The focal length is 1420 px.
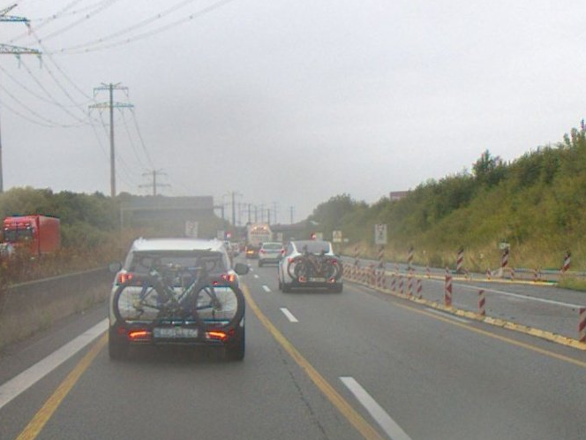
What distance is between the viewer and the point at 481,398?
47.5 feet

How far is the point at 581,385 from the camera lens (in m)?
15.8

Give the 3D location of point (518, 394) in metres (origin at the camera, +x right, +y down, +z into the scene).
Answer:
(2.32, 1.72, 14.90)

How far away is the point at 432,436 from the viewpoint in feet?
37.8

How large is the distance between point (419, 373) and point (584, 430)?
528 centimetres

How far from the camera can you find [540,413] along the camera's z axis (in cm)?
1297

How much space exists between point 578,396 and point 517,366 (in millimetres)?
3475

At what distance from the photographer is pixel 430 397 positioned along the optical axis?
14.7 meters

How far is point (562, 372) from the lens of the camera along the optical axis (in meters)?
17.7

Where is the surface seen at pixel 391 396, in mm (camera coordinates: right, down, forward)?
(989, 1696, 14466)

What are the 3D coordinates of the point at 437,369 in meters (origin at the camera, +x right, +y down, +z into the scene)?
(1.78, 1.76, 17.73)

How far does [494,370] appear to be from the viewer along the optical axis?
57.9 feet

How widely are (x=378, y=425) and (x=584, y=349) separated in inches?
401

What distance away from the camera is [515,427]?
12.2 m

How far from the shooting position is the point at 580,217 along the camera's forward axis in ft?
263
